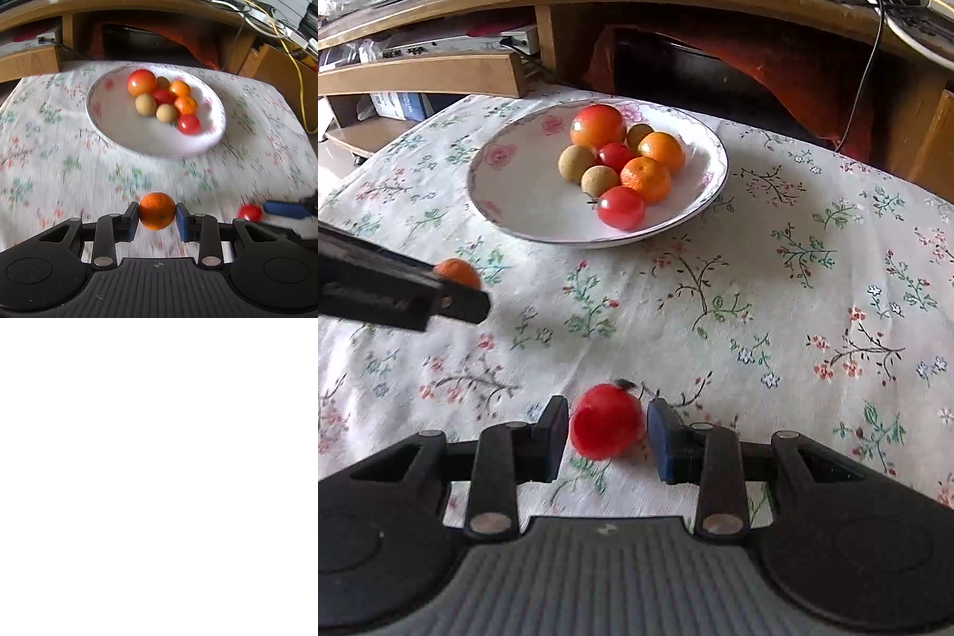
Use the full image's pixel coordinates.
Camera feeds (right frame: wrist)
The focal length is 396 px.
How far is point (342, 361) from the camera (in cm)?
21.5
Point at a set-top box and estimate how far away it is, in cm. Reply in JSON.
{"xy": [459, 44], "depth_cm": 41.3}
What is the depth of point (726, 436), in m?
0.090
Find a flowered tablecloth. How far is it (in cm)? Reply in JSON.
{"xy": [762, 286], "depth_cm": 22.1}
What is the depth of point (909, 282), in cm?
20.8
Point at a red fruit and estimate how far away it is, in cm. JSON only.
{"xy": [606, 428], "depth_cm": 13.3}
